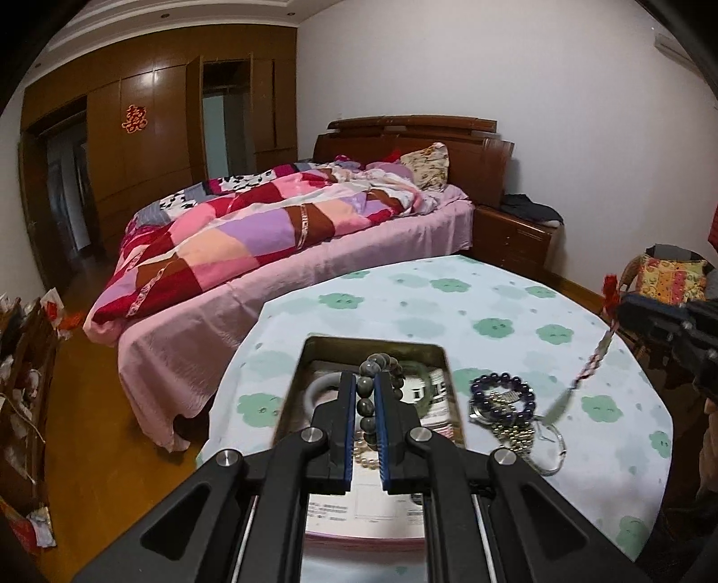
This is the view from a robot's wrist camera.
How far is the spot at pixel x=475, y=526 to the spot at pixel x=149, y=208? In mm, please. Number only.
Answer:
2089
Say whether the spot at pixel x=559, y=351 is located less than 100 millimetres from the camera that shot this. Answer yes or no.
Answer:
No
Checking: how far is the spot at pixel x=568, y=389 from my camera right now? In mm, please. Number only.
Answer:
265
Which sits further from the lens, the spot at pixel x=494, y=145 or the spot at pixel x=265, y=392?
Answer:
spot at pixel x=494, y=145
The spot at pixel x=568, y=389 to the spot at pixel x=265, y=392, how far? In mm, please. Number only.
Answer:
362
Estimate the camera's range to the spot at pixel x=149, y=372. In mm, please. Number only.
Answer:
601
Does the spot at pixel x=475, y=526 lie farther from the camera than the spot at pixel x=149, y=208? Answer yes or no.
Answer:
No
